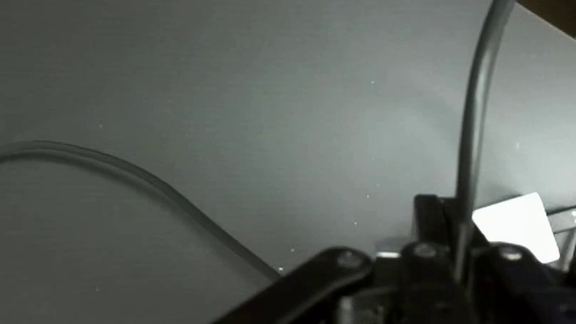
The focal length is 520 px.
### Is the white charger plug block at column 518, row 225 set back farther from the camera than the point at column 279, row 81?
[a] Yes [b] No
[b] No

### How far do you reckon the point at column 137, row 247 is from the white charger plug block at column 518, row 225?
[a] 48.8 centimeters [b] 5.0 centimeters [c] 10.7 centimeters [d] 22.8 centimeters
[d] 22.8 centimeters

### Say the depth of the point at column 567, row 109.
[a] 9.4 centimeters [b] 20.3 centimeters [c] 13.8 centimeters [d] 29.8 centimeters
[d] 29.8 centimeters

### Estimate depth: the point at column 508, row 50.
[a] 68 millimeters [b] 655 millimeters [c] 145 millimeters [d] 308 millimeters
[d] 308 millimeters

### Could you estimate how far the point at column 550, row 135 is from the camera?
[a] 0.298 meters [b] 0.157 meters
[a] 0.298 meters

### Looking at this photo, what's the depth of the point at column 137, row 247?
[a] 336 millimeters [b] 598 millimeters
[a] 336 millimeters

